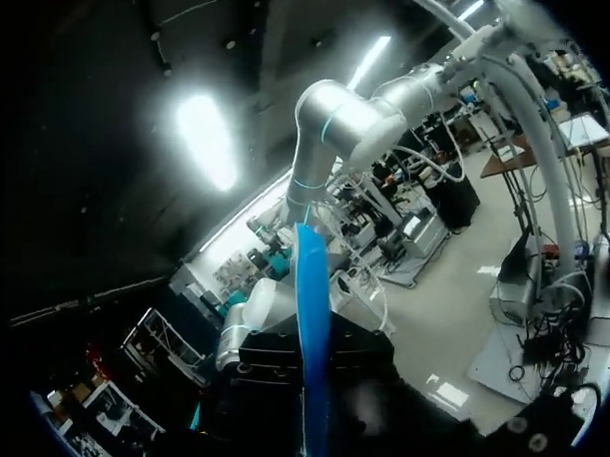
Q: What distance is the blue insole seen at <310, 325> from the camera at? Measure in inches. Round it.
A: 3 inches
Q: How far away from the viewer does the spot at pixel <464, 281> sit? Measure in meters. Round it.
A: 1.16 meters
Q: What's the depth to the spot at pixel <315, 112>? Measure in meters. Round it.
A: 0.33 meters
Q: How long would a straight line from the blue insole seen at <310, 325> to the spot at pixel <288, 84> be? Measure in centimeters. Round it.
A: 335 centimeters
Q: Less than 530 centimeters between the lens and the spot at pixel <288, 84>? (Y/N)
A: Y
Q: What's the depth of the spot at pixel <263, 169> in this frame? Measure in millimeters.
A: 4961 millimeters
